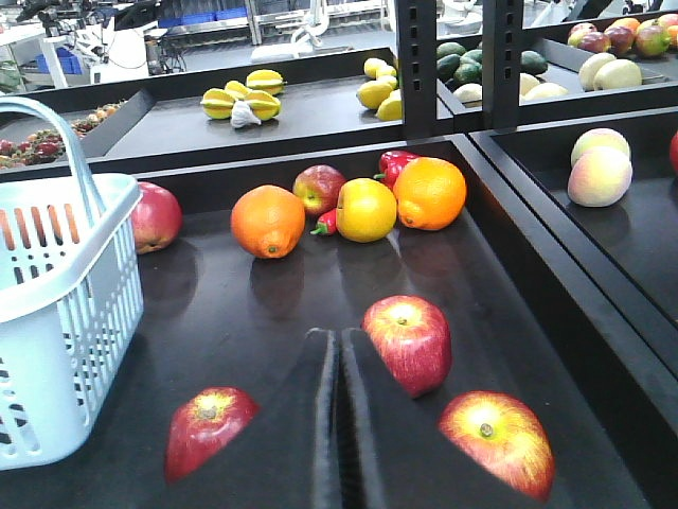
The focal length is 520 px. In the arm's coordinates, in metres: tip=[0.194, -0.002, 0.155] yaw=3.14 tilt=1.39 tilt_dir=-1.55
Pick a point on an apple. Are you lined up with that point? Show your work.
Apple: pixel (493, 426)
Spot straight below the gripper: below the image
Offset right in the image: about 0.073 m
Offset up in the image: about 0.120 m
Image right, in the arm's axes = (cos(yaw), sin(yaw)) = (cos(3.14), sin(3.14)) = (-1.000, 0.002)
Image up, in the arm's axes = (-sin(yaw), cos(yaw)) = (-0.002, -1.000)
Move = offset right * image right + offset up * image up = 0.073 * (-1.000, 0.002) + 0.120 * (-0.002, -1.000) = (-0.073, -0.120) m
New position = tip + move = (0.194, -0.002) + (-0.073, -0.120) = (0.121, -0.122) m
Distance to move = sqrt((-0.073)^2 + (-0.120)^2) = 0.140 m
Lined up (within 0.02 m)? 0.140 >= 0.02, so no
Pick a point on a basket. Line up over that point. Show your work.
Basket: pixel (71, 301)
Spot straight below the gripper: below the image
Offset right in the image: about -0.201 m
Offset up in the image: about 0.206 m
Image right, in the arm's axes = (cos(yaw), sin(yaw)) = (cos(3.14), sin(3.14)) = (-1.000, 0.002)
Image up, in the arm's axes = (-sin(yaw), cos(yaw)) = (-0.002, -1.000)
Move = offset right * image right + offset up * image up = -0.201 * (-1.000, 0.002) + 0.206 * (-0.002, -1.000) = (0.201, -0.206) m
New position = tip + move = (0.194, -0.002) + (0.201, -0.206) = (0.395, -0.208) m
Distance to move = sqrt(0.201^2 + (-0.206)^2) = 0.288 m
Lined up to begin with (within 0.02 m)? 0.288 >= 0.02, so no
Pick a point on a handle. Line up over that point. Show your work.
Handle: pixel (22, 105)
Spot straight below the gripper: below the image
Offset right in the image: about -0.253 m
Offset up in the image: about 0.330 m
Image right, in the arm's axes = (cos(yaw), sin(yaw)) = (cos(3.14), sin(3.14)) = (-1.000, 0.002)
Image up, in the arm's axes = (-sin(yaw), cos(yaw)) = (-0.002, -1.000)
Move = offset right * image right + offset up * image up = -0.253 * (-1.000, 0.002) + 0.330 * (-0.002, -1.000) = (0.252, -0.331) m
New position = tip + move = (0.194, -0.002) + (0.252, -0.331) = (0.446, -0.333) m
Distance to move = sqrt(0.252^2 + (-0.331)^2) = 0.416 m
Lined up to begin with (within 0.02 m)? 0.416 >= 0.02, so no
